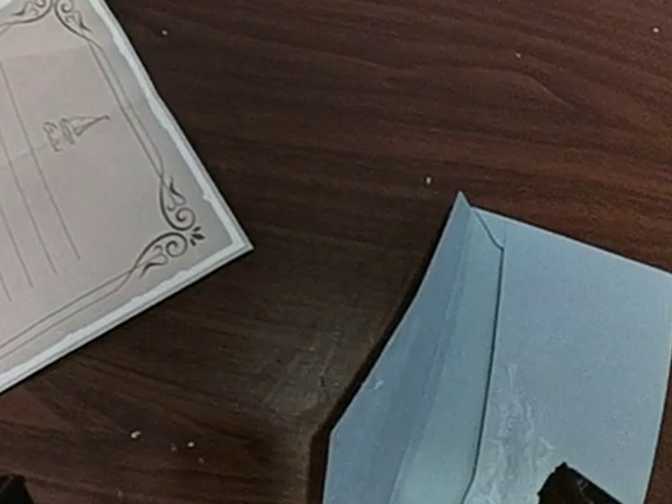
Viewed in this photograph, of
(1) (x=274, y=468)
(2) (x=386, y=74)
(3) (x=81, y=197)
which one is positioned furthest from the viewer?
(2) (x=386, y=74)

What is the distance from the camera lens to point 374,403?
0.745ft

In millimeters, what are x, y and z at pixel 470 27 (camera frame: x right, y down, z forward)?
(72, -116, 289)

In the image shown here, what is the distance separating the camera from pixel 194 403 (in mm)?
222

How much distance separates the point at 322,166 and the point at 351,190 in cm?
1.7

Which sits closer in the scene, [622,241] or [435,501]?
[435,501]

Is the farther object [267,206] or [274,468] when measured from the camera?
[267,206]

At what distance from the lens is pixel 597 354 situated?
240 millimetres

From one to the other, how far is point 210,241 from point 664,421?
0.22 meters

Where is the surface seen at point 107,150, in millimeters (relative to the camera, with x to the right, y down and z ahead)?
(-102, -44, 248)

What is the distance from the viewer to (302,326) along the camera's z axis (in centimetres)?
23.5

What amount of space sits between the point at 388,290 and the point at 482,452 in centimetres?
7.7

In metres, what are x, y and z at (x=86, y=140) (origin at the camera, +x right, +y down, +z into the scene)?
(-0.113, -0.050, 0.249)

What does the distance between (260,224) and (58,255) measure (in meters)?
0.09

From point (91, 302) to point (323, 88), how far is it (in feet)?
0.47

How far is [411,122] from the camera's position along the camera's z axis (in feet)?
0.88

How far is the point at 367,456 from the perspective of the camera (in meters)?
0.22

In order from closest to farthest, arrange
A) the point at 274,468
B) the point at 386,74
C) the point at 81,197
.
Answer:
the point at 274,468
the point at 81,197
the point at 386,74

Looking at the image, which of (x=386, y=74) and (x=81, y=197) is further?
(x=386, y=74)

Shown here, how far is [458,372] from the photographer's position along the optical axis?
23.5cm

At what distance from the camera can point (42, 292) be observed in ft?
0.74

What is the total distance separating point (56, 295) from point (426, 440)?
16.1 centimetres

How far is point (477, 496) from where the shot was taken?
0.22 m
